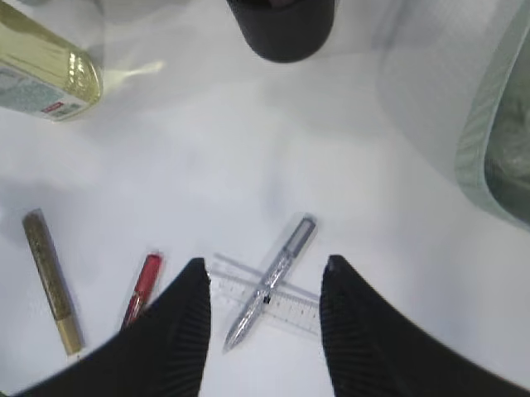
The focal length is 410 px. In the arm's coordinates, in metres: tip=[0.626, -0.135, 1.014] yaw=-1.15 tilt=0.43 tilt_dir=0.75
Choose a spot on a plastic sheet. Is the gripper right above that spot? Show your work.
Plastic sheet: at (508, 169)
Spot straight below the gripper: (296, 208)
Gap right in the image ≈ 0.161 m
Gap up in the image ≈ 0.031 m
Image right, in the arm's axes = (cos(yaw), sin(yaw)) = (cos(-1.15), sin(-1.15)) = (0.408, -0.913)
Image up, in the arm's axes = (-sin(yaw), cos(yaw)) = (0.913, 0.408)
Move = gap right × image right + gap up × image up = 0.161 × (0.408, -0.913) + 0.031 × (0.913, 0.408) = (0.094, -0.134) m
New position = tip + move = (0.626, -0.135) + (0.094, -0.134) = (0.720, -0.269) m
Distance to move = √(0.094² + (-0.134)²) = 0.164 m
Lined up (within 0.02 m)? 0.164 ≥ 0.02, so no
